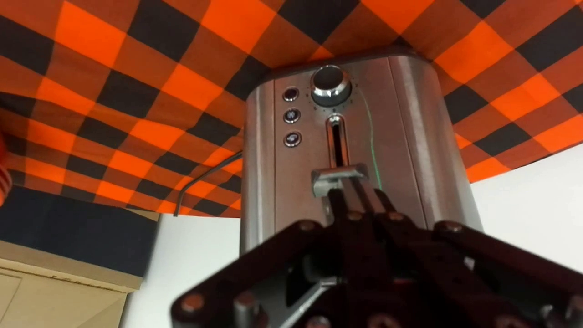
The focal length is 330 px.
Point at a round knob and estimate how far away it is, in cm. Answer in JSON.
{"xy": [330, 85], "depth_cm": 21.3}
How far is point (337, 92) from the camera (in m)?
0.213
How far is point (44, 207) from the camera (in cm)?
71.7
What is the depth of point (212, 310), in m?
0.085
